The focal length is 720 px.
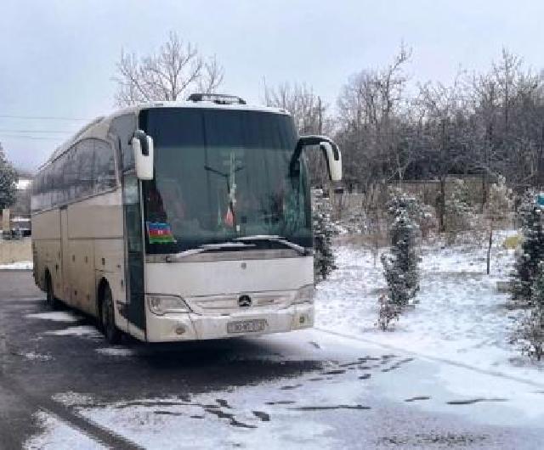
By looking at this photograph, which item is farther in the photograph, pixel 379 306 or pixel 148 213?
pixel 379 306

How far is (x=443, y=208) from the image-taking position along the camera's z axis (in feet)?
76.9

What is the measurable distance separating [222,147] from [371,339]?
13.2 feet

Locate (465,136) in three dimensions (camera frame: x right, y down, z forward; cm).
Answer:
(726, -334, 2695)

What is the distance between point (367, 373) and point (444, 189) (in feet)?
56.3

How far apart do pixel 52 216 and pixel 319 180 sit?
18986 millimetres

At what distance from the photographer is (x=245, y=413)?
7.16 meters

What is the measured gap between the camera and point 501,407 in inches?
287

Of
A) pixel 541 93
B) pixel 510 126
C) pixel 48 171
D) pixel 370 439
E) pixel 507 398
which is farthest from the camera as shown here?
pixel 541 93

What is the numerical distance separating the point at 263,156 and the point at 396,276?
4.37 m

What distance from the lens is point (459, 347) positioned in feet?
33.3

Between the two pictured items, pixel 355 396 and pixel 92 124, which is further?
pixel 92 124

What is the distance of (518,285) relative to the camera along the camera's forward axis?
40.0 ft

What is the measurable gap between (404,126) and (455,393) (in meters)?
30.9

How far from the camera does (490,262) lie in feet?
56.2

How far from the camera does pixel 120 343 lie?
37.4 ft

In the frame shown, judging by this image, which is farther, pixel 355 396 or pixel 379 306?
pixel 379 306

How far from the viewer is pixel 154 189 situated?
888 cm

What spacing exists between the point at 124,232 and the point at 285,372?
2.87m

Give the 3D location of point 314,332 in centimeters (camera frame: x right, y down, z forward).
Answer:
(72, 181, 1207)

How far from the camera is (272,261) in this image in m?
9.24

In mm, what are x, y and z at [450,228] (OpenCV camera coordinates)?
(5196, 111, 20844)

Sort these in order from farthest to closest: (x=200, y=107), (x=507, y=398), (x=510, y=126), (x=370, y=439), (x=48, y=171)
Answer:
(x=510, y=126) → (x=48, y=171) → (x=200, y=107) → (x=507, y=398) → (x=370, y=439)
